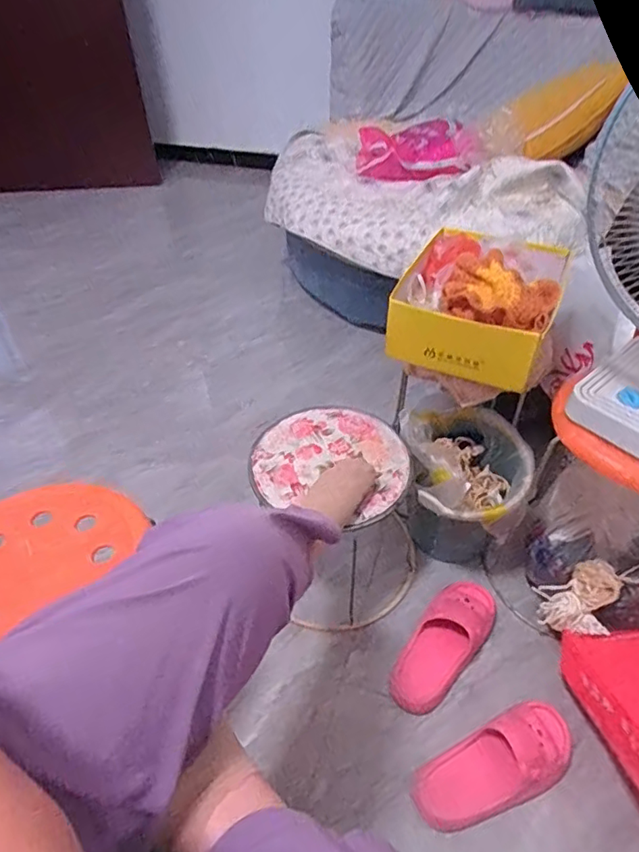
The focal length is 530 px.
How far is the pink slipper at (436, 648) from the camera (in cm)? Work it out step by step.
Edges: (483, 586), (401, 709)
True span parallel to the image plane ≈ 26.9 cm
Span in pixels = √((483 - 401)² + (709 - 586)²) = 148 px
Depth = focal length · true span / span in pixels = 530 · 26.9 / 148 = 96.3 cm
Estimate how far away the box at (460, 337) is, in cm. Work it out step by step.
Edges: (397, 283), (551, 325)
True span parallel to the image plane ≈ 29.8 cm
Span in pixels = √((551 - 397)² + (325 - 283)²) = 160 px
Depth = focal length · true span / span in pixels = 530 · 29.8 / 160 = 98.7 cm
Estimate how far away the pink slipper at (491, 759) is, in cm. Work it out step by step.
Edges: (422, 818), (566, 723)
True span parallel to the image plane ≈ 27.1 cm
Span in pixels = √((566 - 422)² + (818 - 723)²) = 173 px
Depth = focal length · true span / span in pixels = 530 · 27.1 / 173 = 83.0 cm
